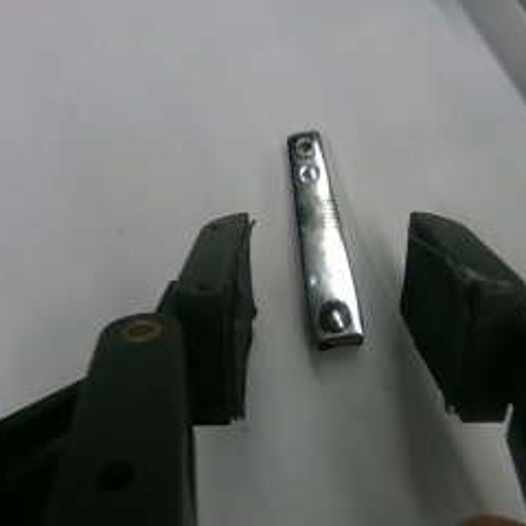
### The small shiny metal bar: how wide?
I'd say 1.0 centimeters.

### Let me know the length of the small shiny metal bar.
My estimate is 5.5 centimeters.

